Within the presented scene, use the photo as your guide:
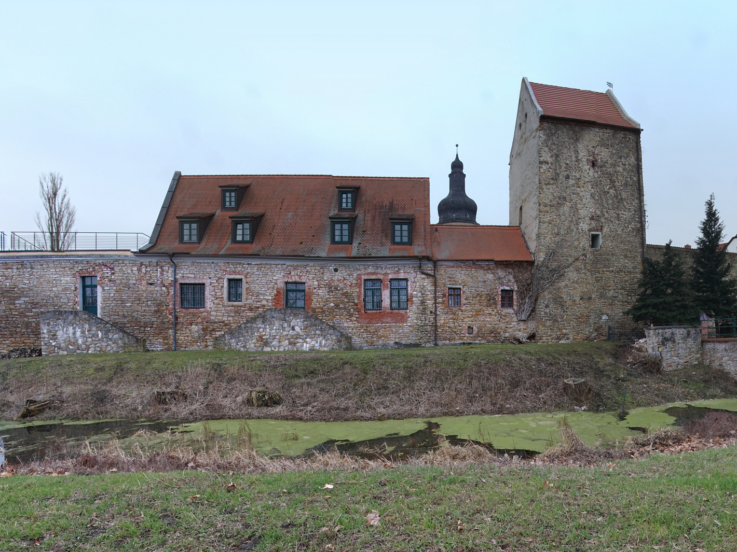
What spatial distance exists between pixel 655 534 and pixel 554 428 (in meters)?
7.70

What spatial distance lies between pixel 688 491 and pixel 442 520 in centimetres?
231

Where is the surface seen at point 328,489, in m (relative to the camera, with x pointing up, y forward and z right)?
(-2.17, 5.09, -0.38)

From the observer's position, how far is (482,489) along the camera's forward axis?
4.73 m

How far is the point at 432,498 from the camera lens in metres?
4.58

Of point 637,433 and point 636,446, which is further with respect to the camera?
point 637,433

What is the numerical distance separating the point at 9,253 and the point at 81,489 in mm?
18523

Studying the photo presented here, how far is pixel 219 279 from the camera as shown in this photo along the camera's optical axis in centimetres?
2027

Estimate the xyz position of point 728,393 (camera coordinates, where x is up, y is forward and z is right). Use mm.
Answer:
(-3853, 14263, 11731)

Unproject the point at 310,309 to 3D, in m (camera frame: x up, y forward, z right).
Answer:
(-1.33, 19.99, -2.16)

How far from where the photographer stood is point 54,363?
1741 cm

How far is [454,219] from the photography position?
1230 inches

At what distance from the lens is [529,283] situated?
1934 cm

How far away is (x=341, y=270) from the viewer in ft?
65.9

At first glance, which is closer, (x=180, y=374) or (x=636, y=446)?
(x=636, y=446)

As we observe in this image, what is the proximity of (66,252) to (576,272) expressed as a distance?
19.8 metres

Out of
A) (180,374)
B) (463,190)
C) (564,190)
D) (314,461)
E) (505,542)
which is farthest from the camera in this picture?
(463,190)

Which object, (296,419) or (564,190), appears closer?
(296,419)

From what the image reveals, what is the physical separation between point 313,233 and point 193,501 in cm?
1645

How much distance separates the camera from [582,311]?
61.8 ft

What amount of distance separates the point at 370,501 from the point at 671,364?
15.5 meters

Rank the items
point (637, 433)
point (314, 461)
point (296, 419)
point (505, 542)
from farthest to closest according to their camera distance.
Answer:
point (296, 419)
point (637, 433)
point (314, 461)
point (505, 542)

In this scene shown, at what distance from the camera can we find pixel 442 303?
1960 cm
